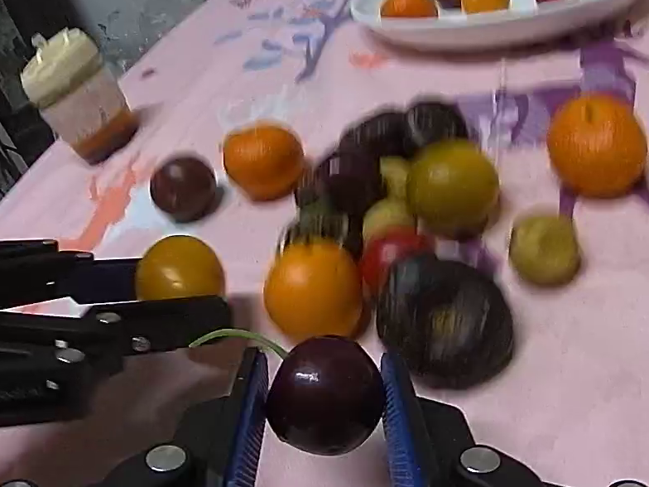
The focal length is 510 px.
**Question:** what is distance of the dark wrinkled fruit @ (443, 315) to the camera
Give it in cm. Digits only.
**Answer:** 15.0

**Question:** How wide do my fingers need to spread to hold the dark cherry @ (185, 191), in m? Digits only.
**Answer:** 0.040

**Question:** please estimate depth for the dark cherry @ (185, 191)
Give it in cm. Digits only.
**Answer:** 28.9

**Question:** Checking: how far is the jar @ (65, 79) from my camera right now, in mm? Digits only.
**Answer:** 400

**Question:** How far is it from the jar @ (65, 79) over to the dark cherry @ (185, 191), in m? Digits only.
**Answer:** 0.219

